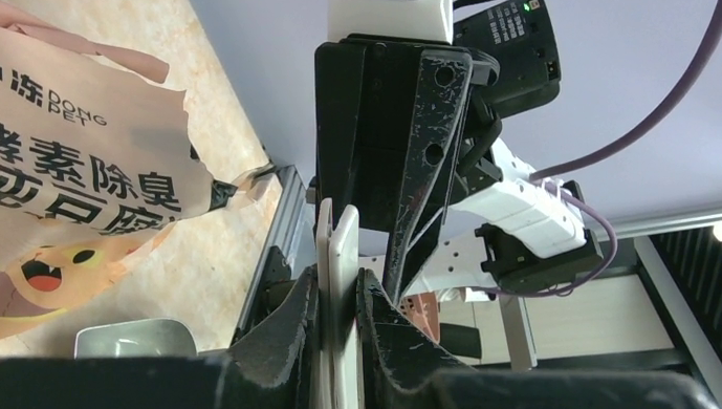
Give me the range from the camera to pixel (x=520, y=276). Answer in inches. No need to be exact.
21 inches

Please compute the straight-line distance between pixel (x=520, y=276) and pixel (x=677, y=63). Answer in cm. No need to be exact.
46 centimeters

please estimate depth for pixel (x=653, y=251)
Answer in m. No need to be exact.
4.38 meters

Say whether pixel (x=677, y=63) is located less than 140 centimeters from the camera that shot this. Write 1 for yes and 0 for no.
1

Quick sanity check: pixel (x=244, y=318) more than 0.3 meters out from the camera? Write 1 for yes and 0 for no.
1

